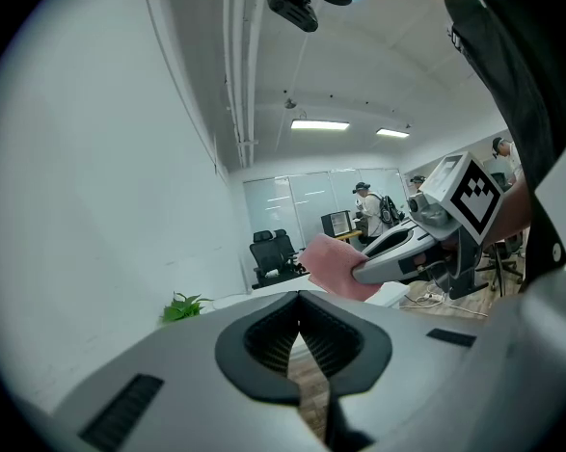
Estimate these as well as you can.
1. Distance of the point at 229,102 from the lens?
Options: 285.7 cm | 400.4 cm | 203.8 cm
203.8 cm
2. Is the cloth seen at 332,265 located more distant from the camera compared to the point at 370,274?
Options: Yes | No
Yes
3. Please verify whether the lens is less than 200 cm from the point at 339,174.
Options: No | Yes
No
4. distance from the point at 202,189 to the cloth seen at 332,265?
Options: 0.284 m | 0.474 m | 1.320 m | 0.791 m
1.320 m
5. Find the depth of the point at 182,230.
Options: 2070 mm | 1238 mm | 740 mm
740 mm
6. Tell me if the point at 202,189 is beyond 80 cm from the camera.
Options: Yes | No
Yes
